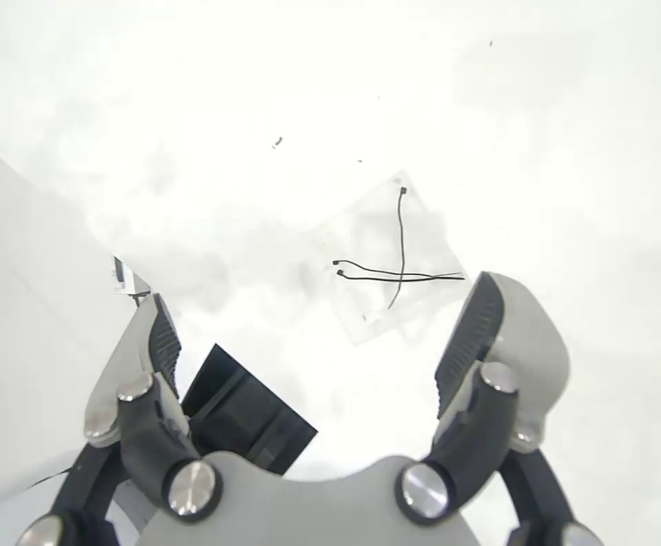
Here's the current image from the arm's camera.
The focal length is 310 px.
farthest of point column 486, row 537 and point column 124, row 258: Point column 124, row 258
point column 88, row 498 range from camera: 6.5 centimetres
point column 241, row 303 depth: 30.1 centimetres
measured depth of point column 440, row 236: 23.6 centimetres
